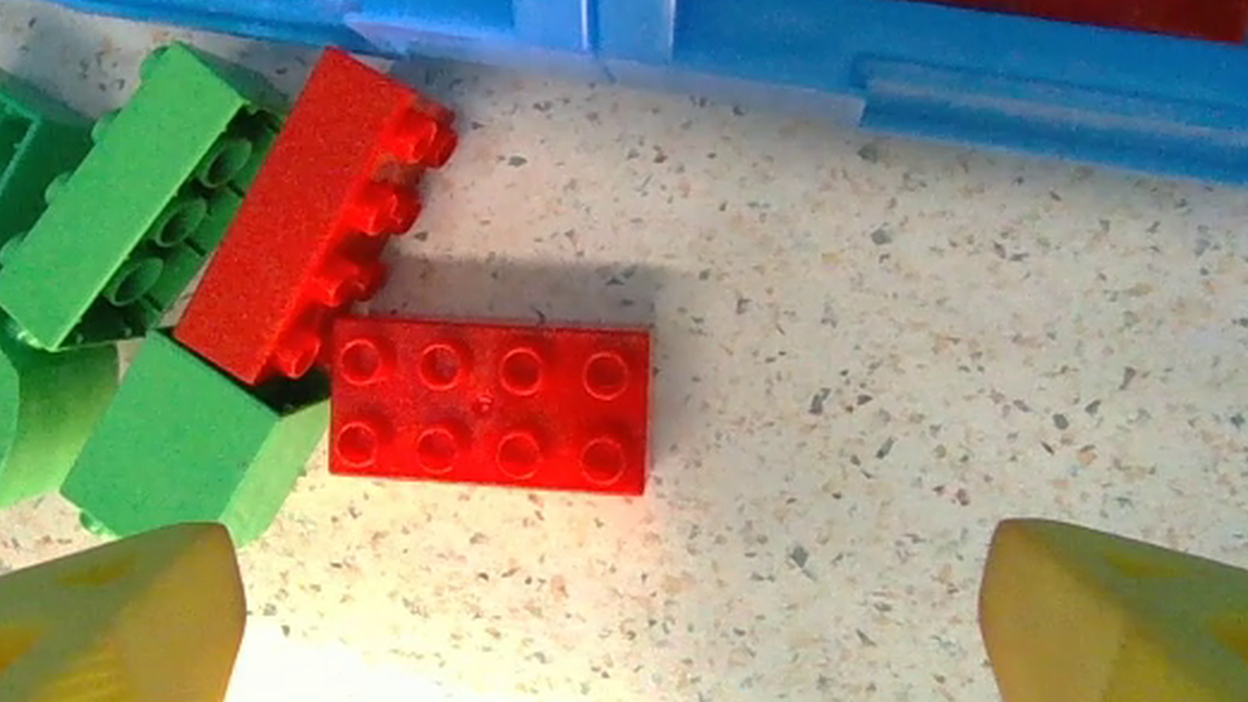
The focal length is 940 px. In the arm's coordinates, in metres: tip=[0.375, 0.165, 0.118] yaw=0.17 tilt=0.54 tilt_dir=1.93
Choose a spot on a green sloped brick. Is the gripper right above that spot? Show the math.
Green sloped brick: at (190, 446)
Spot straight below the gripper: (660, 433)
Gap right in the picture ≈ -0.087 m
Gap up in the picture ≈ 0.000 m
Picture right, in the arm's axes = (cos(yaw), sin(yaw)) = (cos(0.17), sin(0.17)) = (0.986, 0.169)
Picture up, in the arm's axes = (-sin(yaw), cos(yaw)) = (-0.169, 0.986)
Move = gap right × picture right + gap up × picture up = -0.087 × (0.986, 0.169) + 0.000 × (-0.169, 0.986) = (-0.086, -0.015) m
New position = tip + move = (0.375, 0.165) + (-0.086, -0.015) = (0.289, 0.150) m
Length of the move = √((-0.086)² + (-0.015)²) = 0.087 m
Lined up (within 0.02 m)? 0.087 ≥ 0.02, so no
